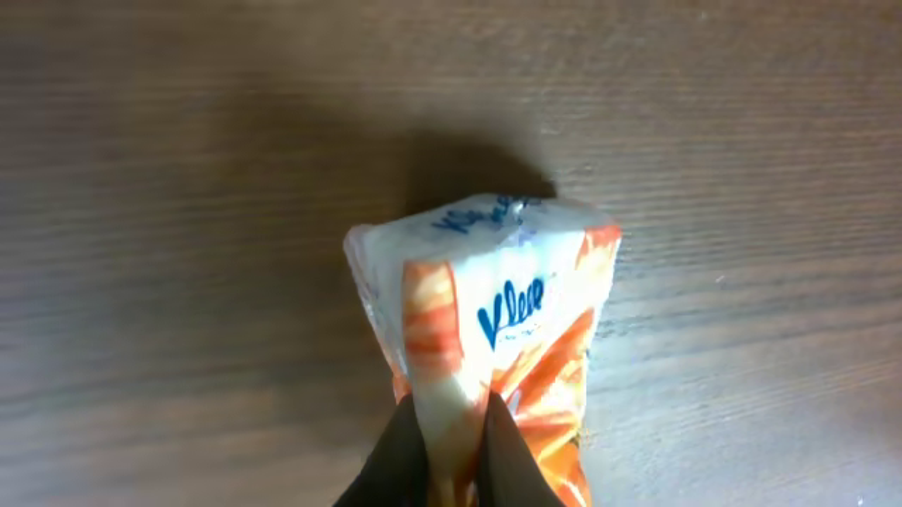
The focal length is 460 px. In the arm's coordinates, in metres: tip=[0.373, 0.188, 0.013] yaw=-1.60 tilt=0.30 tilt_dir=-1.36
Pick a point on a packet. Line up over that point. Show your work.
Packet: at (484, 273)
Spot straight below the gripper: (424, 369)
Offset right in the picture ≈ 0.002 m
Offset up in the picture ≈ 0.038 m
Picture right, in the arm's axes = (cos(yaw), sin(yaw)) = (cos(-1.60), sin(-1.60)) = (-0.029, -1.000)
Picture up, in the arm's axes = (-sin(yaw), cos(yaw)) = (1.000, -0.029)
Move = offset right · picture right + offset up · picture up = 0.002 · (-0.029, -1.000) + 0.038 · (1.000, -0.029) = (0.038, -0.003) m
New position = tip + move = (0.373, 0.188) + (0.038, -0.003) = (0.411, 0.185) m
Distance to move = √(0.038² + (-0.003)²) = 0.038 m
Lined up before moving (within 0.02 m)? 0.038 ≥ 0.02, so no
